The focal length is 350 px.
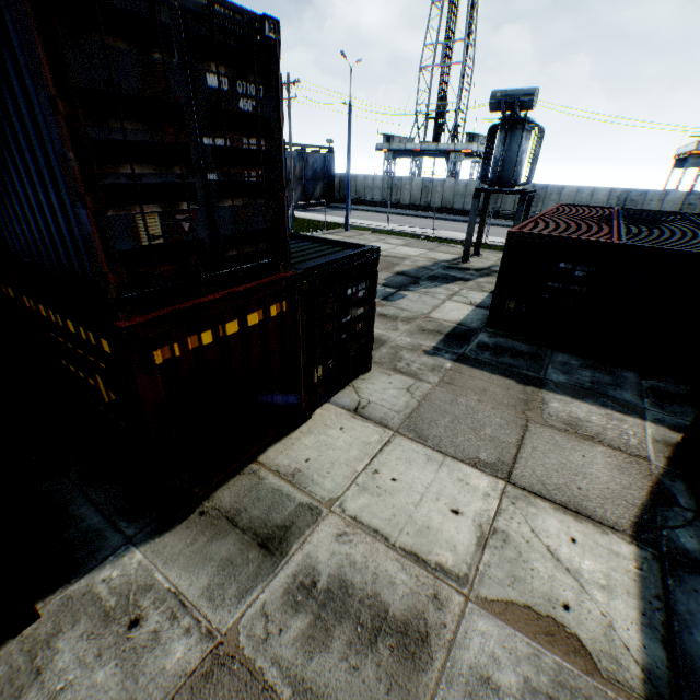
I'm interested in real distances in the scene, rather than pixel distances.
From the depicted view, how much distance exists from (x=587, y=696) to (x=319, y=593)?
2837mm

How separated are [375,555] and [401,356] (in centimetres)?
555

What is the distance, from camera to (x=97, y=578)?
4246 millimetres

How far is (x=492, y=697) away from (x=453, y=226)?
32.3m

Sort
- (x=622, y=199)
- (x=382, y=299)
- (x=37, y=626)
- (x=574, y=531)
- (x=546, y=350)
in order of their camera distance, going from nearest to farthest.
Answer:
(x=37, y=626)
(x=574, y=531)
(x=546, y=350)
(x=382, y=299)
(x=622, y=199)

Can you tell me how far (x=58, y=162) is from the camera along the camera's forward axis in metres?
3.24

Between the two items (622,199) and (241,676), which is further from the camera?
(622,199)

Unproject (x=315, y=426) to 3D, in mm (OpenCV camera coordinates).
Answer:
(-671, 1480, 6816)

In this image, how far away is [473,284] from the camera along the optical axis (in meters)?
15.3

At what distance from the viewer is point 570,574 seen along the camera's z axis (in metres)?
4.46

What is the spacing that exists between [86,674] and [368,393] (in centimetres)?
577

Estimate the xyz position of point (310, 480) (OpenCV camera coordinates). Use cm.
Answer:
(-64, 211, 564)

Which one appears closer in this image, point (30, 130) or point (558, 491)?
point (30, 130)

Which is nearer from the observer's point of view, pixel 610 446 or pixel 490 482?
pixel 490 482

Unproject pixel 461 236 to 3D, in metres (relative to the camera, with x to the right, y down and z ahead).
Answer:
(8.20, -8.36, 25.84)

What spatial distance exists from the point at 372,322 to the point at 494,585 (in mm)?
5361

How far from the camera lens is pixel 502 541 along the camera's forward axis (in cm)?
482

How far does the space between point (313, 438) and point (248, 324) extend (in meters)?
2.67

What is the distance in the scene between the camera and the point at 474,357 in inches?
374

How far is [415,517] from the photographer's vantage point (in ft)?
16.8

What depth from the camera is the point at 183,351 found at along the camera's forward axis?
4172 mm

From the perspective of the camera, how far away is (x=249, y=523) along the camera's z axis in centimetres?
495

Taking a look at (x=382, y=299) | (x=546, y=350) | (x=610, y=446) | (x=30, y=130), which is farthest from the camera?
(x=382, y=299)
